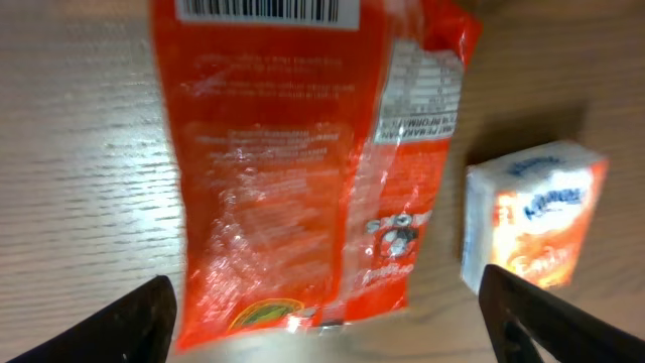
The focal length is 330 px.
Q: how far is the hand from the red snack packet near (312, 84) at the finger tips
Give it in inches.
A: 2.7 inches.
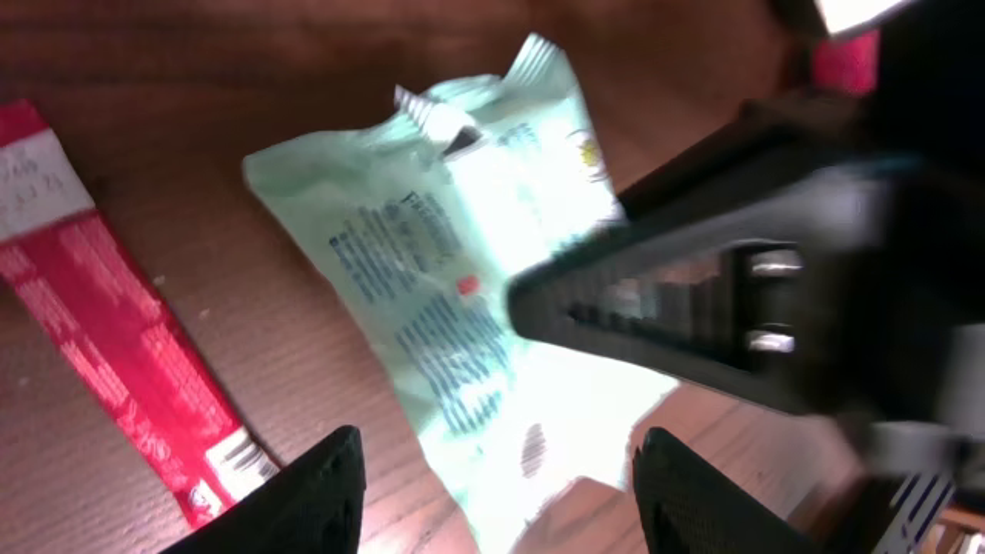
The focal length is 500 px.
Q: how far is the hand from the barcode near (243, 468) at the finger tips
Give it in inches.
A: 4.5 inches.
